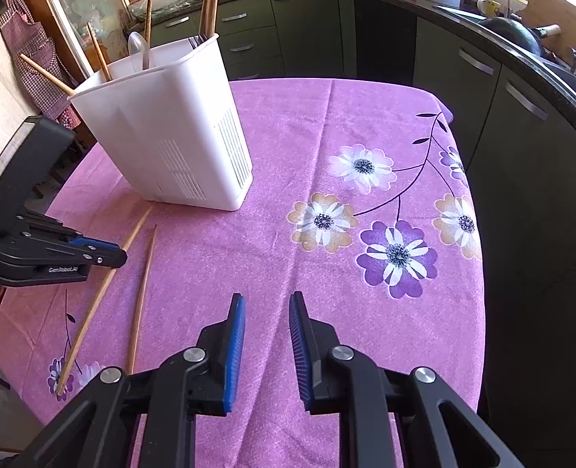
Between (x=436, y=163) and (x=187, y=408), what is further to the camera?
(x=436, y=163)

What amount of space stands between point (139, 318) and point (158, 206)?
13.0cm

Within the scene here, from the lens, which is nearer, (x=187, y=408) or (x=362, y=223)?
(x=187, y=408)

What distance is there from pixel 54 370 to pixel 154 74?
298 mm

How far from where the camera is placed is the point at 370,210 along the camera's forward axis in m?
0.24

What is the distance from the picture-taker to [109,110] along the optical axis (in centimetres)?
16.7

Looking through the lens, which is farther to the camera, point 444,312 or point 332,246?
point 332,246

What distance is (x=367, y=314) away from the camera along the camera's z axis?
19.4 cm

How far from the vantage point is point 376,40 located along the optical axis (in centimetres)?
96.8

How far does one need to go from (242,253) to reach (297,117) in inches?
8.22

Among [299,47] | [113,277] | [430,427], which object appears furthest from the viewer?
[299,47]

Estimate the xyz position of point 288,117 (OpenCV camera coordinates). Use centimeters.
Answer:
(0.3, -15.6, 34.3)

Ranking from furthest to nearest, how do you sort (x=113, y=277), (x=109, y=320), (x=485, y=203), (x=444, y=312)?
(x=485, y=203), (x=113, y=277), (x=109, y=320), (x=444, y=312)

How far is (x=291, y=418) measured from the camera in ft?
0.52

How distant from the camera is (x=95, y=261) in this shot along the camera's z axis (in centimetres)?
17.0

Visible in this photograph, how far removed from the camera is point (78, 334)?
201 millimetres

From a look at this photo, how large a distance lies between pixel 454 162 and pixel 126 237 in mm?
383

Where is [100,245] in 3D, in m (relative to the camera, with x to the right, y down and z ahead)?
(-0.168, 0.010, 0.204)

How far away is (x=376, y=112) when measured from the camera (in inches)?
13.05

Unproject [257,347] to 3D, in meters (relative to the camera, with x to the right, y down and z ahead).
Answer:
(-0.021, 0.084, 0.189)

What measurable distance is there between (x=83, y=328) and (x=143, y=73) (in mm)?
240

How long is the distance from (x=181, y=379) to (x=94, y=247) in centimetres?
18.3

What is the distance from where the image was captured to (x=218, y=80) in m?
0.17
